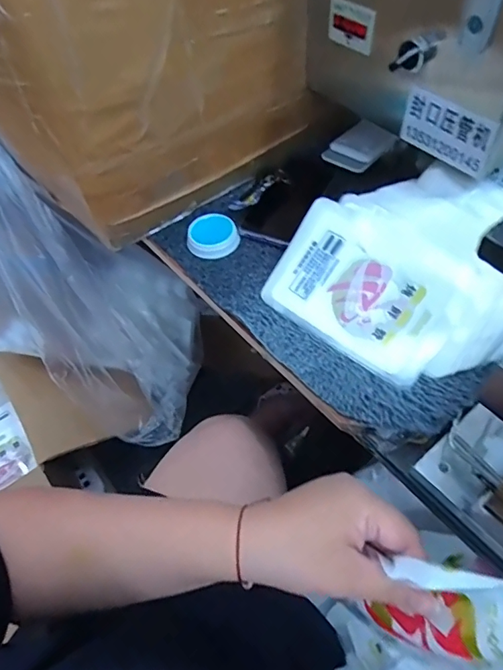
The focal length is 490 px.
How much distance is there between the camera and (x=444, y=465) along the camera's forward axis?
425 millimetres

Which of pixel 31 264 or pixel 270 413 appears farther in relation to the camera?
pixel 270 413

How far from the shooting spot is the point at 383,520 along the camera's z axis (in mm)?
317

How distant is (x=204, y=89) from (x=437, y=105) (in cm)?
23.5

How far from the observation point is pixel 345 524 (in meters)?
0.313

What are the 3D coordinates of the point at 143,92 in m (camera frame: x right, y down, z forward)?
(-0.107, -0.241, 0.480)

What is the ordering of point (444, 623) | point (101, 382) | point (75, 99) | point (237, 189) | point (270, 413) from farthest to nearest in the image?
point (270, 413) → point (101, 382) → point (237, 189) → point (75, 99) → point (444, 623)

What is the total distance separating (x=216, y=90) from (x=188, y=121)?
4.3cm

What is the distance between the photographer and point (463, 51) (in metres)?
0.419

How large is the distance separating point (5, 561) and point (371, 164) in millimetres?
594

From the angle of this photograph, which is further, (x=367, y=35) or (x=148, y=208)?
(x=148, y=208)

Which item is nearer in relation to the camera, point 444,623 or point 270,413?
point 444,623

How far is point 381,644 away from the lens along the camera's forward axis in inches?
20.09

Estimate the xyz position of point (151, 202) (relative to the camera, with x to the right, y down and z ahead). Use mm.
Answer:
(-118, -157, 574)

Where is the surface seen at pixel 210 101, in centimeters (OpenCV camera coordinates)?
(-4.4, -25.2, 52.4)

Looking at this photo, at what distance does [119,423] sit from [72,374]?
0.141m

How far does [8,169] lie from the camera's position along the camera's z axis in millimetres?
614

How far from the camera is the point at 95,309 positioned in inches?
30.78

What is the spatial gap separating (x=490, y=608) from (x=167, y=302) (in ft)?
2.272

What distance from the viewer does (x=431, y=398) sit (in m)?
0.452

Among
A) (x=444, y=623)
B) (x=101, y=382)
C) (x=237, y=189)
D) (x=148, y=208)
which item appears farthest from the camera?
(x=101, y=382)

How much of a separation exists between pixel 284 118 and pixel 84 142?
0.245 m

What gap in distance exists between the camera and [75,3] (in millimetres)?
417
